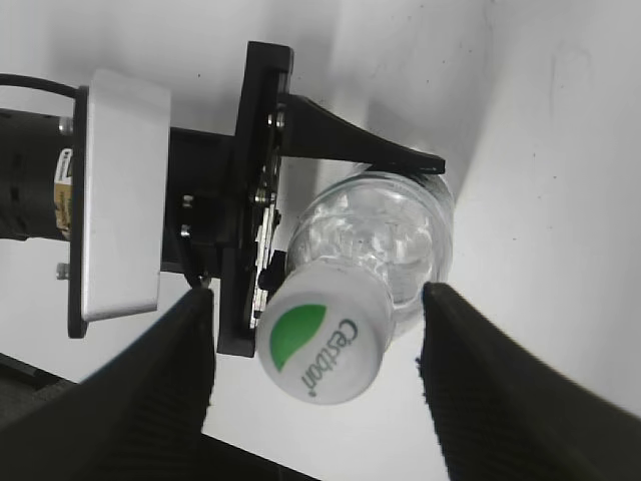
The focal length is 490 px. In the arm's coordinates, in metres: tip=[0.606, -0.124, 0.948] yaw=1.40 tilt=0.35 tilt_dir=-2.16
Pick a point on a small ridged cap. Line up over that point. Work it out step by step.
Small ridged cap: pixel (324, 345)
Where the gripper would land: (318, 324)
Error right in the picture ≈ 0.004 m
Error up in the picture ≈ 0.000 m
Picture right, in the arm's axes = (cos(yaw), sin(yaw)) = (cos(1.40), sin(1.40)) = (0.170, 0.985)
Picture up, in the arm's axes = (-sin(yaw), cos(yaw)) = (-0.985, 0.170)
Move = error right × picture right + error up × picture up = 0.004 × (0.170, 0.985) + 0.000 × (-0.985, 0.170) = (0.001, 0.004) m
Goal = tip + move = (0.606, -0.124) + (0.001, 0.004) = (0.607, -0.120) m
Distance to move = √(0.001² + 0.004²) = 0.004 m
Lined up before the move (within 0.02 m)? 0.004 < 0.02, so yes
